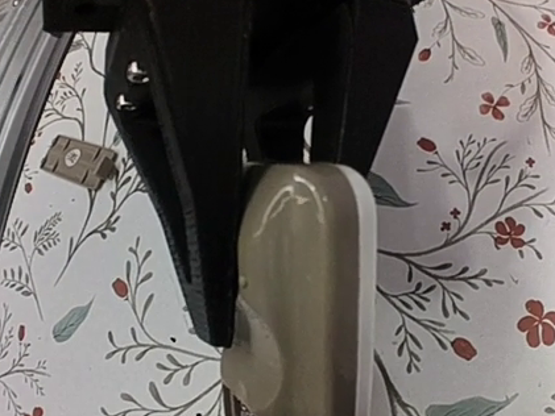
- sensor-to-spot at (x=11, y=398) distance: 193 mm
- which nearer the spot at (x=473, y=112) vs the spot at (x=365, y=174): the spot at (x=365, y=174)
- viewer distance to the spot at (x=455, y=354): 143 mm
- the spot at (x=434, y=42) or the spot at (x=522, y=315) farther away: the spot at (x=434, y=42)
